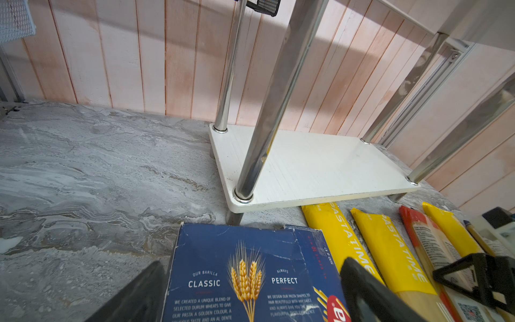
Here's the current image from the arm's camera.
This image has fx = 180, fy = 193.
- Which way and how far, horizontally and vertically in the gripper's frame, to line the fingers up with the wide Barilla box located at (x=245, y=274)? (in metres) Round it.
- Left: 0.01 metres, then down: 0.08 metres.
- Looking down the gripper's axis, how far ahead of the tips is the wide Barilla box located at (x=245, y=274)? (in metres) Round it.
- 0.05 metres.
